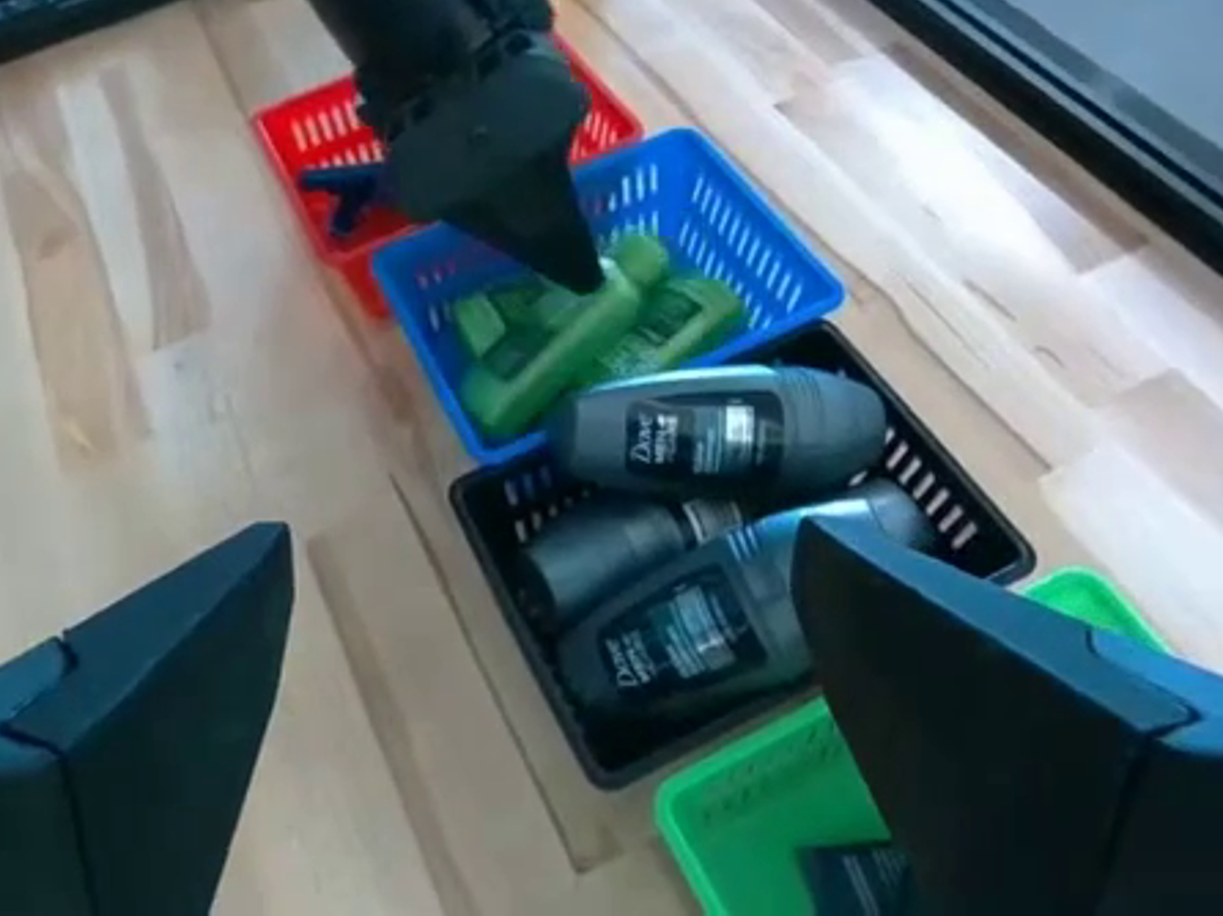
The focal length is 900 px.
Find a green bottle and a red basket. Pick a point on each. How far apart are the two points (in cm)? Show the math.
Green bottle: pixel (692, 311), depth ≈ 37.0 cm
Red basket: pixel (313, 135), depth ≈ 44.0 cm
Offset across the image ≈ 19.4 cm
Depth offset = 44.0 - 37.0 = 7.0 cm
Total distance = √(offset across the image² + depth offset²) = √(19.4² + 7.0²) = 20.6 cm
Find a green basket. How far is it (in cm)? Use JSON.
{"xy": [771, 796], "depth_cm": 28.8}
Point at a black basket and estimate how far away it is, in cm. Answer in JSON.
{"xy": [511, 495], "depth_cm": 32.0}
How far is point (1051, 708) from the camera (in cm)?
6.7
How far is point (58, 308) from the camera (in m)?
0.448
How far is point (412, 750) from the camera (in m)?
0.314
